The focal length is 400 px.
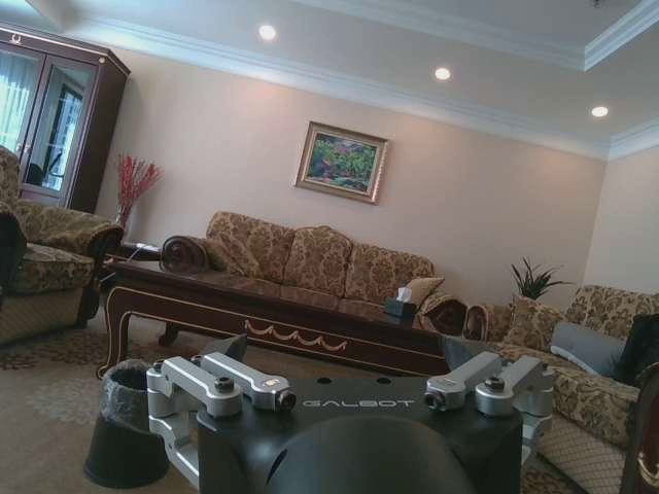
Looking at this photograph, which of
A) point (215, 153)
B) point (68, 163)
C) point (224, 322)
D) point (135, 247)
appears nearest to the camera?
point (224, 322)

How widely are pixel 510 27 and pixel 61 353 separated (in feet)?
11.524

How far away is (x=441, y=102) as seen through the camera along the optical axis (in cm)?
398.3

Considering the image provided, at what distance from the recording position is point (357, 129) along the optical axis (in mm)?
3950

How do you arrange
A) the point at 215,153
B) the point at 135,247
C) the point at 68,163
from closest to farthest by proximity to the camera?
the point at 135,247
the point at 68,163
the point at 215,153

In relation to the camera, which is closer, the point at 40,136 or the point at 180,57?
the point at 40,136

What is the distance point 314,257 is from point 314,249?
0.075 metres

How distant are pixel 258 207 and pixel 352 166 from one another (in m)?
0.993

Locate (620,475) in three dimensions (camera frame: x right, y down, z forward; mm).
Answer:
(1081, 828, 1467)

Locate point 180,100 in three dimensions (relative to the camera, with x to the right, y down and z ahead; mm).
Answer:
(-1398, -1456, 3894)

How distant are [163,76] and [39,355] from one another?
2.996 m

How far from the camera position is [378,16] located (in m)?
2.967

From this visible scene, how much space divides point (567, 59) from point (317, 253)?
246.6 cm

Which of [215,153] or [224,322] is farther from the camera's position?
[215,153]

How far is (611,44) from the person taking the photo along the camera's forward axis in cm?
273.7

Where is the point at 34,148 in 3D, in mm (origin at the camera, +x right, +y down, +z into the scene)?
(-2512, -880, 3457)

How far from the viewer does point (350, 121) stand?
3950mm

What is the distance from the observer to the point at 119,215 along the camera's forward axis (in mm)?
3608

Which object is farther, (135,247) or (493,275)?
(493,275)

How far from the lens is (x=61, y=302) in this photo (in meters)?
2.128

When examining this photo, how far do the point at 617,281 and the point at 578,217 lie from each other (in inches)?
30.59

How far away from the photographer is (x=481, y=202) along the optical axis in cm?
397.1

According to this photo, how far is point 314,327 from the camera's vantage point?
1782mm
